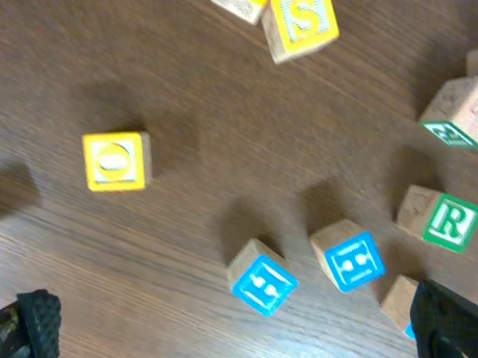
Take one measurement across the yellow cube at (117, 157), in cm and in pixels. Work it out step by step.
Actual size ≈ 3.1 cm
Edges: (116, 134), (119, 191)
Apparent size = √((119 - 116)² + (191 - 134)²) = 57 px
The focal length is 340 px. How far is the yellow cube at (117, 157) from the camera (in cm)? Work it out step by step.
Depth = focal length · actual size / apparent size = 340 · 3.1 / 57 = 18.5 cm
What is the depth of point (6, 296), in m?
0.22
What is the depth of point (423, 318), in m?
0.08
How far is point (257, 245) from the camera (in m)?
0.22
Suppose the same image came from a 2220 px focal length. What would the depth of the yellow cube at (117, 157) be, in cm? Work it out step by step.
Depth = focal length · actual size / apparent size = 2220 · 3.1 / 57 = 120.7 cm
